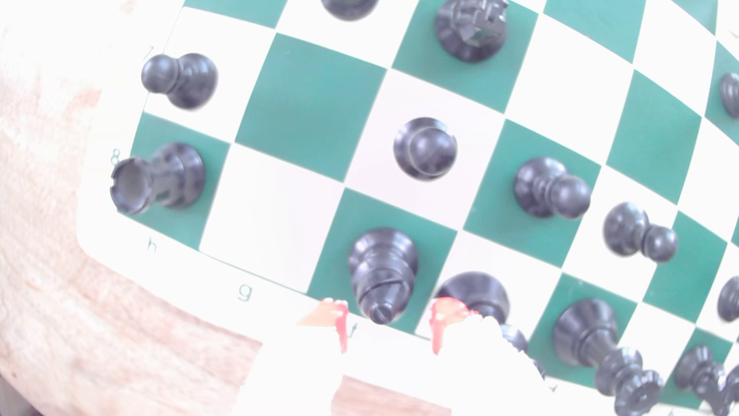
- How far is the surface at 402,370 from where the picture was taken (centimetres)?
- Roughly 15.1 centimeters.
- Looking at this photo, what's the depth of the black bishop at 381,272 (centimetres)?
- Estimated at 12.0 centimeters.
- The black bishop at 381,272 and the surface at 238,186: distance (centimetres)?
- 5.4 centimeters
- What's the camera depth reading for the surface at 59,137 (centimetres)?
- It's 13.7 centimeters away.
